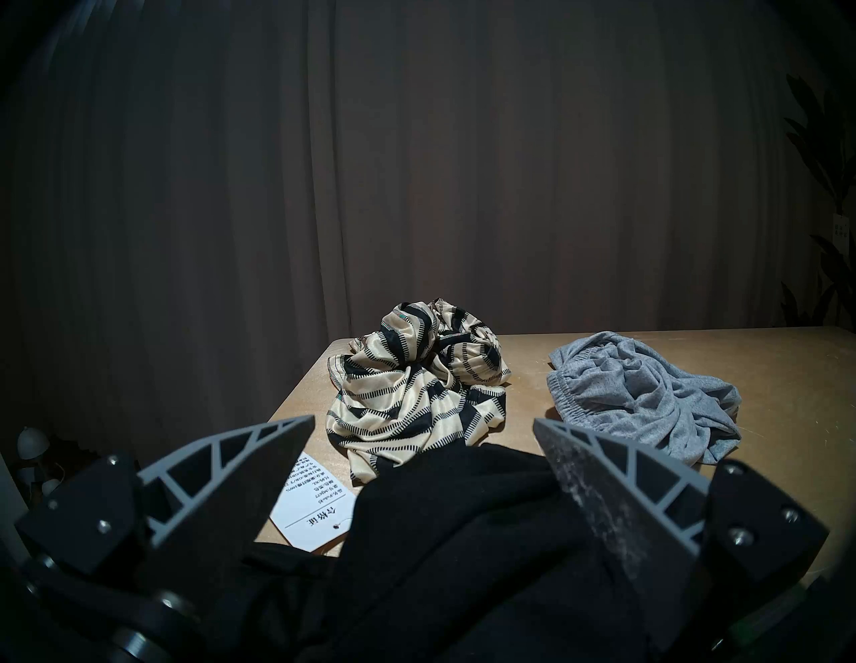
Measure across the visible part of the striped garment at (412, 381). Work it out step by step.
True size ~ 17.6 cm
Edge pixels: (327, 413), (501, 350)
Size in pixels = sqrt((501 - 327)**2 + (413 - 350)**2) = 185 px
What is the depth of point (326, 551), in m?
0.17
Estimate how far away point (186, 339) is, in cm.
107.9
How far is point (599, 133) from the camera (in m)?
0.90
